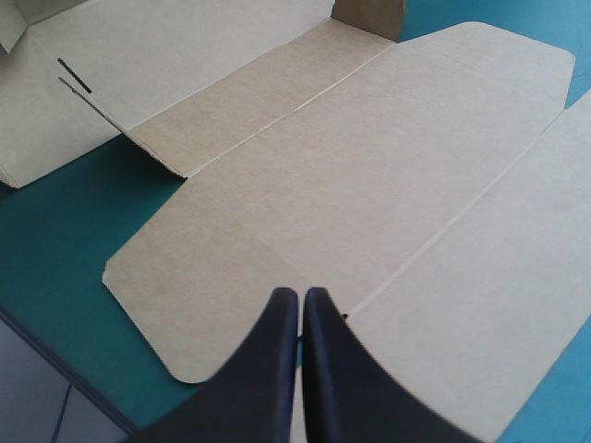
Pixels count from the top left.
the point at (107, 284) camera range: 12 in
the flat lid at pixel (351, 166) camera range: 15 in
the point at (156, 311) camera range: 11 in
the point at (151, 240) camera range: 13 in
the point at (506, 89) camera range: 17 in
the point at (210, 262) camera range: 12 in
